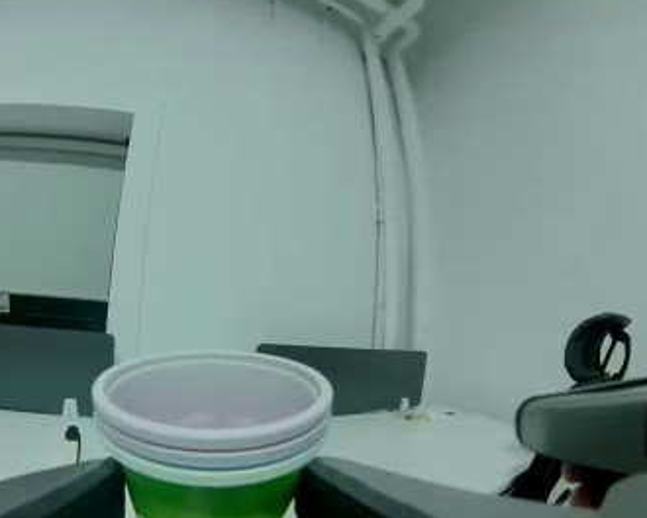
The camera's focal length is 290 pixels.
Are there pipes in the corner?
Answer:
Yes, vertical pipes.
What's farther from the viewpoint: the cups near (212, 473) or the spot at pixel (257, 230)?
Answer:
spot at pixel (257, 230)
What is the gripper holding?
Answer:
A stack of nested cups
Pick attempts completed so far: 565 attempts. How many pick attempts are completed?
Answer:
565 attempts
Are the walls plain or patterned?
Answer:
The walls are plain, with no printed pattern.
